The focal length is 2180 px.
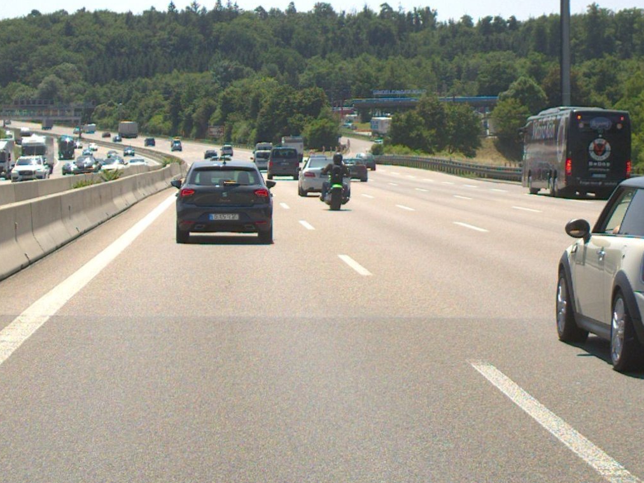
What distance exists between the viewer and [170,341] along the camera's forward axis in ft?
59.6

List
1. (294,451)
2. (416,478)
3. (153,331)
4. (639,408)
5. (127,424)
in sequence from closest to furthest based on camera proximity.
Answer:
(416,478) < (294,451) < (127,424) < (639,408) < (153,331)

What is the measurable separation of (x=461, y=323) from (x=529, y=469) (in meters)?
9.45

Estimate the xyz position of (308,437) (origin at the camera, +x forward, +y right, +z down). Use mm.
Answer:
(12123, -73, 1080)

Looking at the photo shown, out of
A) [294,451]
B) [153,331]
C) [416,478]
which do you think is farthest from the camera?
[153,331]

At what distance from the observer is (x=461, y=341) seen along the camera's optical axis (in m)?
18.4

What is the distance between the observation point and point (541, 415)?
43.2ft

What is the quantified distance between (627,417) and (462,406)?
104 centimetres

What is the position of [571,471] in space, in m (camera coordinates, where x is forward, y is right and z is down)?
(10.82, 1.23, 1.12)

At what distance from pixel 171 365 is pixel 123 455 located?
4.94m

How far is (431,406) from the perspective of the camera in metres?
13.6

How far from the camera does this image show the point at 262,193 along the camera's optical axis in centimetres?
3639

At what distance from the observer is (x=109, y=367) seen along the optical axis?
52.7ft

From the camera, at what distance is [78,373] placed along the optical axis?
1536 centimetres

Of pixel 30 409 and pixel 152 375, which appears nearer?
pixel 30 409

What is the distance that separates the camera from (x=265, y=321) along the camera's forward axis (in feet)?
67.1

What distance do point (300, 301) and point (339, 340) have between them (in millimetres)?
4681

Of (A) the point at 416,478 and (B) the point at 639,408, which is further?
(B) the point at 639,408

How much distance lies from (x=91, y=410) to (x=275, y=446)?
6.03 feet

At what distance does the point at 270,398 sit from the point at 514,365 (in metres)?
2.84

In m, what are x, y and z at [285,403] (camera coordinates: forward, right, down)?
(13.70, -0.23, 1.01)

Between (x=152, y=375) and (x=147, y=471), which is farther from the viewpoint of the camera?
(x=152, y=375)

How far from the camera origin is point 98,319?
803 inches
